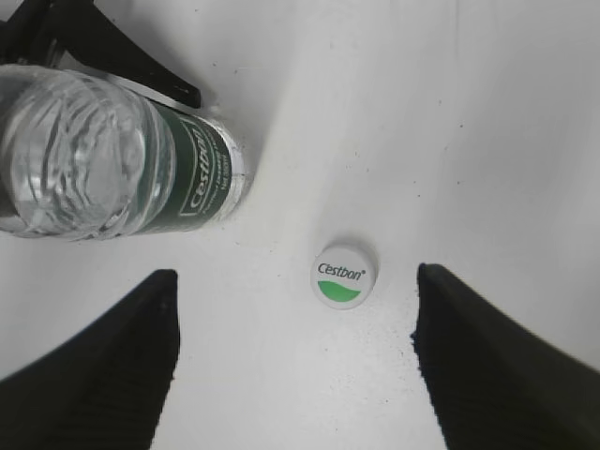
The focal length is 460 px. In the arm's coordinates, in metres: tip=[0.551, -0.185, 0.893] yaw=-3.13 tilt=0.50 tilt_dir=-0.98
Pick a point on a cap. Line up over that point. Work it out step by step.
Cap: pixel (346, 274)
Where the gripper would land: (357, 255)
Offset right in the image ≈ -0.005 m
Offset up in the image ≈ -0.010 m
Image right, in the arm's axes = (cos(yaw), sin(yaw)) = (cos(-3.13), sin(-3.13)) = (-1.000, -0.012)
Image up, in the arm's axes = (-sin(yaw), cos(yaw)) = (0.012, -1.000)
Move = offset right · image right + offset up · image up = -0.005 · (-1.000, -0.012) + (-0.010) · (0.012, -1.000) = (0.005, 0.010) m
New position = tip + move = (0.551, -0.185) + (0.005, 0.010) = (0.556, -0.175) m
Distance to move = √(0.005² + 0.010²) = 0.011 m
Lined up before moving (within 0.02 m)? 0.011 < 0.02, so yes
